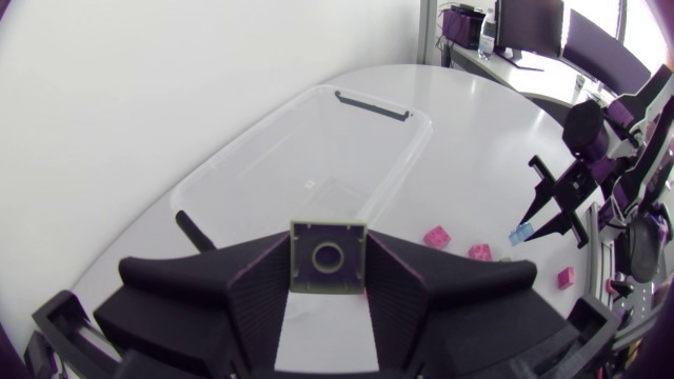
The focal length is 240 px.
Q: Which one is deeper in the image, the surface at (486, 241) or the surface at (442, 41)?
A: the surface at (442, 41)
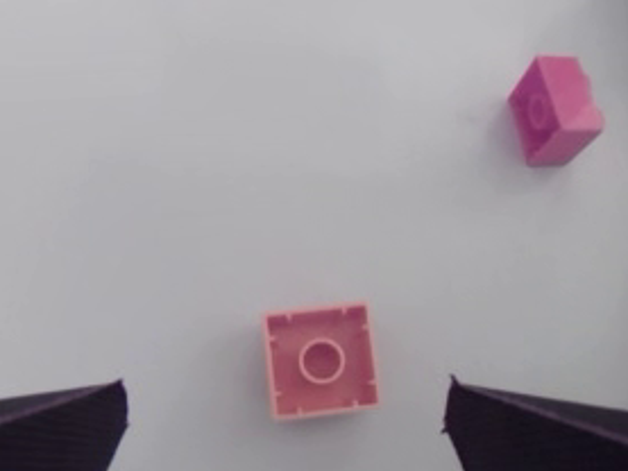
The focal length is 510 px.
Q: Which one is deeper in the image, the surface at (493, 37) or the surface at (132, 417)?
A: the surface at (493, 37)
